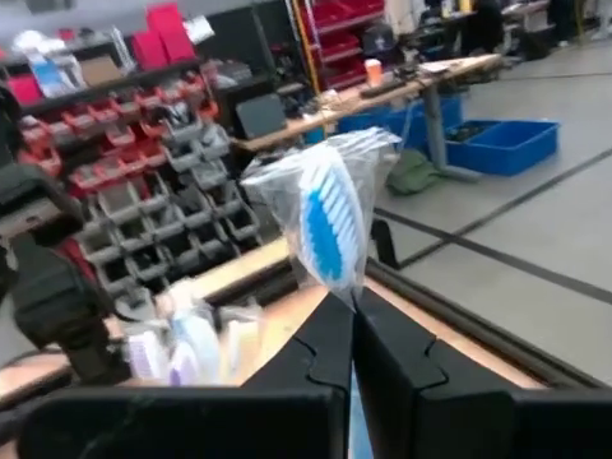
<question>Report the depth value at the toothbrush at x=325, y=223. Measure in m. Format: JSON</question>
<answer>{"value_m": 0.09}</answer>
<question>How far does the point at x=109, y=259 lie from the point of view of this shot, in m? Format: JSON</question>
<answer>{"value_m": 1.95}</answer>
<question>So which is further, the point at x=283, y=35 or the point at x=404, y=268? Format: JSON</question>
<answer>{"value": "point at x=283, y=35"}</answer>
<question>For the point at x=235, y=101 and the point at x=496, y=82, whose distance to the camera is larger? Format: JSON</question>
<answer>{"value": "point at x=496, y=82"}</answer>
